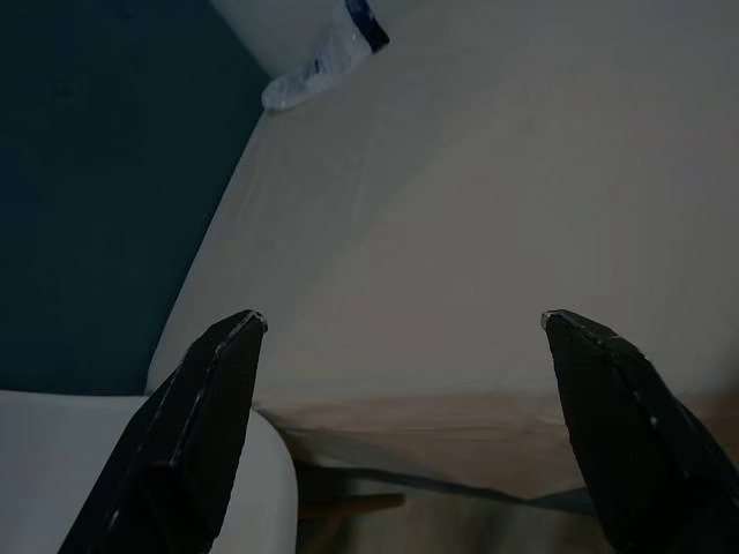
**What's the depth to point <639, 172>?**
46.8cm

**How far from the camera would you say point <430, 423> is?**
47.3cm

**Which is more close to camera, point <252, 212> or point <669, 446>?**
point <669, 446>

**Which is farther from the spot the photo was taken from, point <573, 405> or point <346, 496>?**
point <346, 496>

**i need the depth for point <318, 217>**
75.2cm

